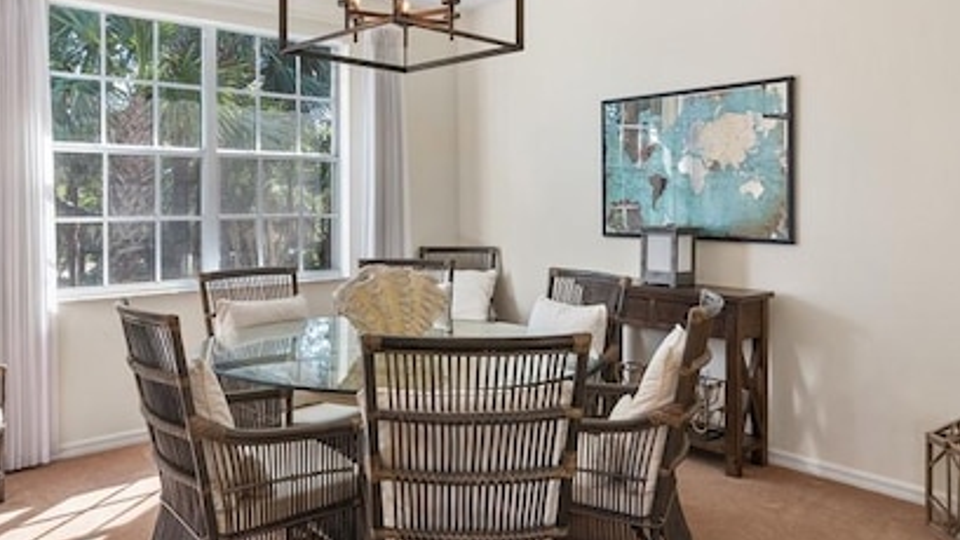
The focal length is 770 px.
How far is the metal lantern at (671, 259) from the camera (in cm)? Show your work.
Opposite edges: (667, 225), (668, 286)
Real size ~ 32.8 cm
Apparent size = sqrt((668 - 667)**2 + (286 - 225)**2) = 61 px
Depth = focal length * real size / apparent size = 770 * 32.8 / 61 = 414.0 cm
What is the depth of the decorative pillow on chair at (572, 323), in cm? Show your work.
Opposite edges: (527, 322), (606, 332)
Real size ~ 32.7 cm
Apparent size = sqrt((606 - 527)**2 + (332 - 322)**2) = 80 px
Depth = focal length * real size / apparent size = 770 * 32.7 / 80 = 314.7 cm
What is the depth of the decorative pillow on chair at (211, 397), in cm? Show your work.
Opposite edges: (199, 357), (225, 426)
Real size ~ 21.9 cm
Apparent size = sqrt((225 - 199)**2 + (426 - 357)**2) = 74 px
Depth = focal length * real size / apparent size = 770 * 21.9 / 74 = 227.9 cm
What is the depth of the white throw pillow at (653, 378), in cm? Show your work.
Opposite edges: (683, 326), (614, 420)
Real size ~ 36.8 cm
Apparent size = sqrt((683 - 614)**2 + (420 - 326)**2) = 117 px
Depth = focal length * real size / apparent size = 770 * 36.8 / 117 = 242.2 cm
